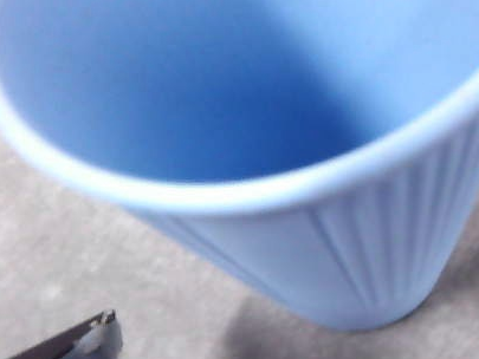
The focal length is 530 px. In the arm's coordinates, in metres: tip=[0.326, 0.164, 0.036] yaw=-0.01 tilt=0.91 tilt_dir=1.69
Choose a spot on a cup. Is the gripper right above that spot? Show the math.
Cup: at (292, 105)
Spot straight below the gripper: (308, 325)
Gap right in the picture ≈ -0.004 m
Gap up in the picture ≈ 0.061 m
Picture right, in the arm's axes = (cos(yaw), sin(yaw)) = (cos(-0.01), sin(-0.01)) = (1.000, -0.010)
Picture up, in the arm's axes = (-sin(yaw), cos(yaw)) = (0.010, 1.000)
Move = gap right × picture right + gap up × picture up = -0.004 × (1.000, -0.010) + 0.061 × (0.010, 1.000) = (-0.003, 0.061) m
Target = tip + move = (0.326, 0.164) + (-0.003, 0.061) = (0.323, 0.225) m
Distance to move = √((-0.003)² + 0.061²) = 0.061 m
Lined up (within 0.02 m)? 0.061 ≥ 0.02, so no
